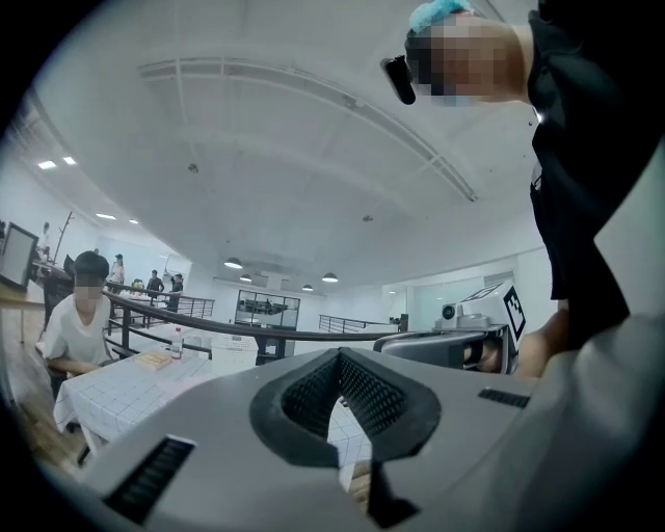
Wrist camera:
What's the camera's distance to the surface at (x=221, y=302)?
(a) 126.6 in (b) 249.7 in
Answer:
b
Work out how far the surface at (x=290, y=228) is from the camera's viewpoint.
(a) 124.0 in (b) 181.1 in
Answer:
b
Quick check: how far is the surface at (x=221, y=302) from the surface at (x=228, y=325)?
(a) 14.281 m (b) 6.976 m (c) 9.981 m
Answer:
b
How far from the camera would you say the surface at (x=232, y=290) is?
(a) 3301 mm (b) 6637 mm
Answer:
b
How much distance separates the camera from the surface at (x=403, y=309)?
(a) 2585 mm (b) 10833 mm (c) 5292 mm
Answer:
c
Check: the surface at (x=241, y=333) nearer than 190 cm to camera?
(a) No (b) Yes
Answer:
b
